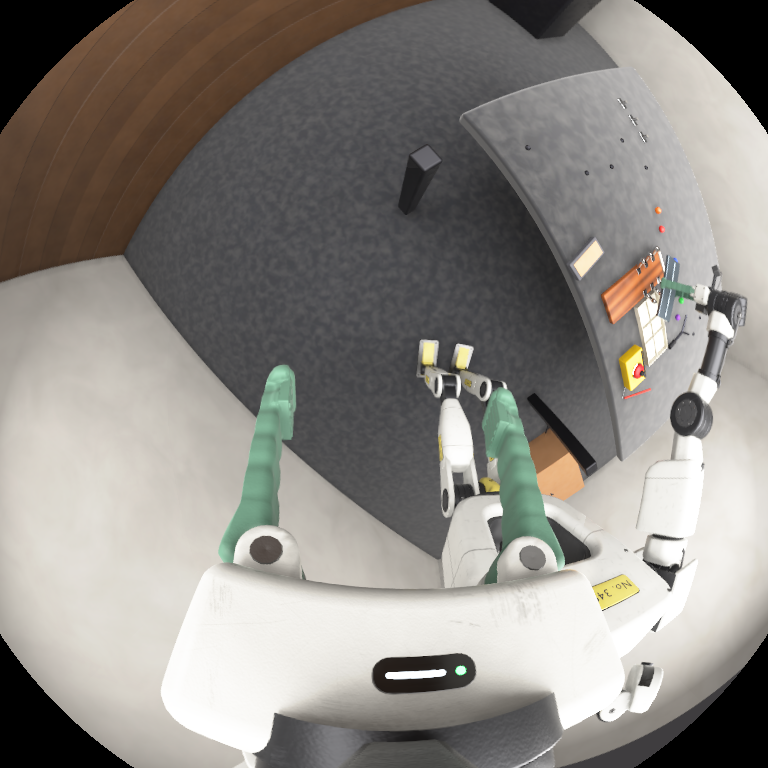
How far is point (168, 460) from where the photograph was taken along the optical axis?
1.002 m

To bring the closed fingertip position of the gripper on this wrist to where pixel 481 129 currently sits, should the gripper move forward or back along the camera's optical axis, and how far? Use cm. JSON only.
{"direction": "forward", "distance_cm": 28.2}

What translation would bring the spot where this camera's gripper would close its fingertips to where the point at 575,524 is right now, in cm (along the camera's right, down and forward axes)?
(44.9, 32.5, 31.0)

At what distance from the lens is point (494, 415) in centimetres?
15.2

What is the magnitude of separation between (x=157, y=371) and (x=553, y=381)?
96.24 inches

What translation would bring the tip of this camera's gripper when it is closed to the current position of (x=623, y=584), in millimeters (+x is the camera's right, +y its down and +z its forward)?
(415, 343, 82)

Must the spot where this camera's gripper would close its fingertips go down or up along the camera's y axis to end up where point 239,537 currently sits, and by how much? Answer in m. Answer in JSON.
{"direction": "down", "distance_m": 0.035}

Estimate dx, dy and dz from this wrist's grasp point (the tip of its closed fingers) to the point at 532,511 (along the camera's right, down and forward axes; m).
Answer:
(0.048, 0.037, -0.093)

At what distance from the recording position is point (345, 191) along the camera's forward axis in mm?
1166

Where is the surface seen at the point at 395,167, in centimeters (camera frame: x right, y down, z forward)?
(5.9, -110.5, 110.8)

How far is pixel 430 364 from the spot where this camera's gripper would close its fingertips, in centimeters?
136.9

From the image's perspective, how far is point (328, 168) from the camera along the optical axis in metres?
1.106

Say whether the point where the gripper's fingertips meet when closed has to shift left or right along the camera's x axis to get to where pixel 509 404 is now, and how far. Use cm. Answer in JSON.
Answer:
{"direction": "right", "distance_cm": 7.1}

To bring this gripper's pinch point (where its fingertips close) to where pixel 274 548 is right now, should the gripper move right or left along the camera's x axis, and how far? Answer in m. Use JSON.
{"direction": "left", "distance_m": 0.035}

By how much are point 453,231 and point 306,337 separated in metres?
0.990

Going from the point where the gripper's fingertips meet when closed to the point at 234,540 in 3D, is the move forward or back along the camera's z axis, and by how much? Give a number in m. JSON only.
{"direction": "back", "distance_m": 0.114}

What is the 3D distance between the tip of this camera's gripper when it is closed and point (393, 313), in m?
1.330

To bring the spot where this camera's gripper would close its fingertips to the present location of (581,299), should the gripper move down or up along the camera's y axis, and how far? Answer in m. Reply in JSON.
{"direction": "up", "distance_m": 0.260}

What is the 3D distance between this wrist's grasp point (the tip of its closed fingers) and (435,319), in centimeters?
136.0

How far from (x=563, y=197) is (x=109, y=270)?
237.3 cm
